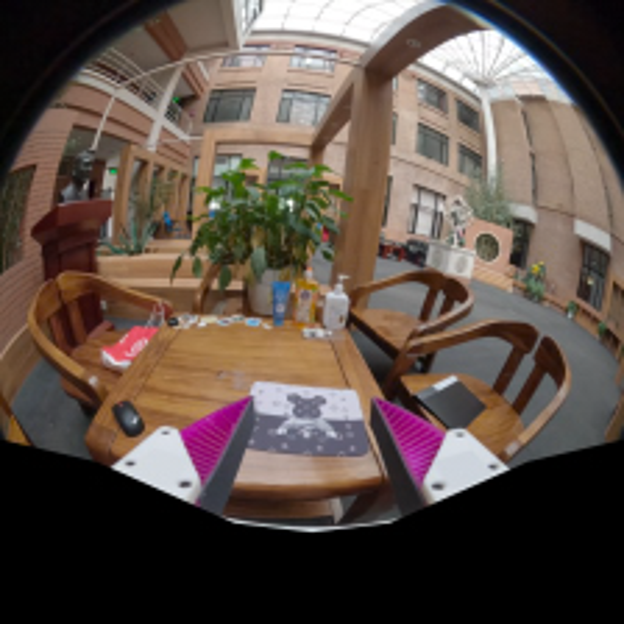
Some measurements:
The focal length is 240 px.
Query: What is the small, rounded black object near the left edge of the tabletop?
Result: A computer mouse
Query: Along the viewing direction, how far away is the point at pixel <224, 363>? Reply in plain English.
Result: Relative to the camera, the point at pixel <224, 363> sits at a depth of 62.0 cm.
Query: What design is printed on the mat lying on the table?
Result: It shows a cartoon bear figure on a pale and dark grey background with small marks.
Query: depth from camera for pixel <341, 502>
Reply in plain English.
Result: Pixel <341, 502> is at a depth of 81.7 cm.
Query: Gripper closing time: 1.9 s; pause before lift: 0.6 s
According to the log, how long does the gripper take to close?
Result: 1.9 s
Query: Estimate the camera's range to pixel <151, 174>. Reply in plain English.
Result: In this image, the depth of pixel <151, 174> is roughly 450.0 cm.
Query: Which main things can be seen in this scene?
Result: A wooden table with a mouse, a mouse pad and bottles on it, wooden chairs, a leafy plant and a brick building are in view.
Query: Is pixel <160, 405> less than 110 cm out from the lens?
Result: Yes.
